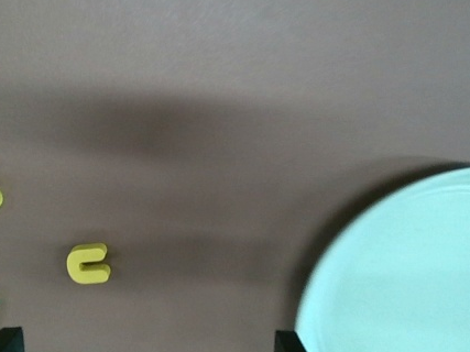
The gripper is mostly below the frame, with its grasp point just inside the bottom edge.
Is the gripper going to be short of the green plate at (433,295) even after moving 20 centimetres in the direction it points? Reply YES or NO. NO
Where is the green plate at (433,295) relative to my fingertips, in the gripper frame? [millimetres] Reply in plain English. The fingertips will meet the green plate at (433,295) after a gripper-frame move of 171 millimetres right, 22 millimetres down and 100 millimetres forward.
